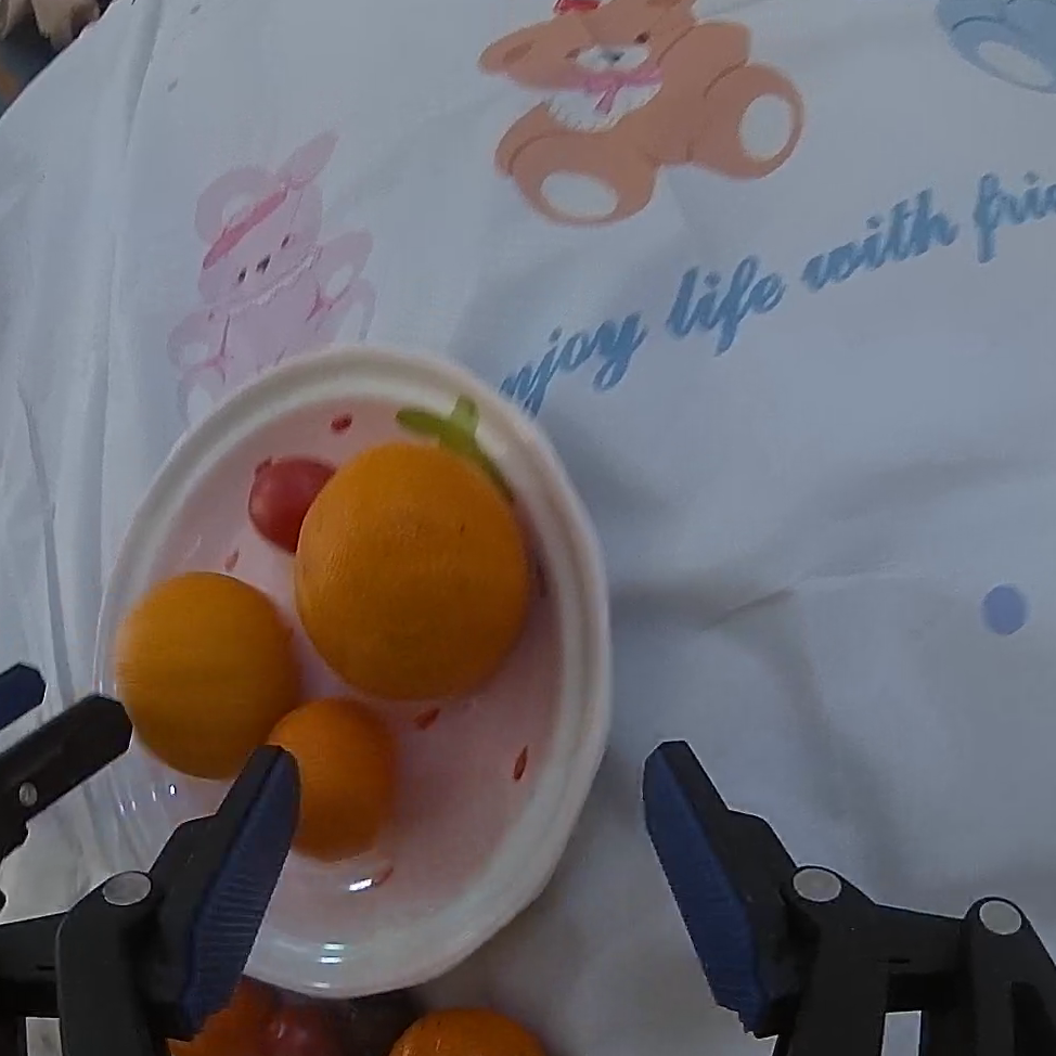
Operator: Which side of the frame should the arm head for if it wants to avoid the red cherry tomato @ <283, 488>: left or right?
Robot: Right.
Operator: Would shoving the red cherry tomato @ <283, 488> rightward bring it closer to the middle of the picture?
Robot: Yes.
